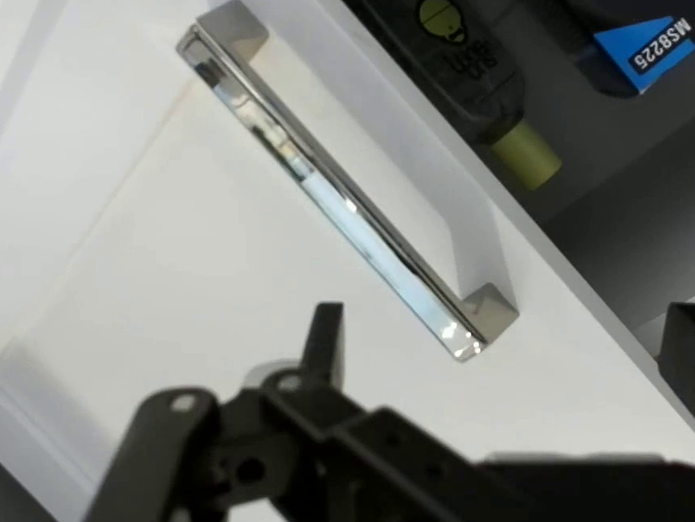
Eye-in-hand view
the metal handle at pixel (338, 200) depth value (mm)	188
depth of pixel (634, 515) (mm)	82
Distance (the metal handle at pixel (338, 200), pixel (266, 496)) (mm)	96
farther from viewpoint pixel (153, 350) vs pixel (373, 58)	pixel (153, 350)
distance from camera to pixel (173, 106) (mm)	245
pixel (623, 440) depth (from camera) (mm)	217
pixel (266, 496) or pixel (436, 120) in front	pixel (266, 496)
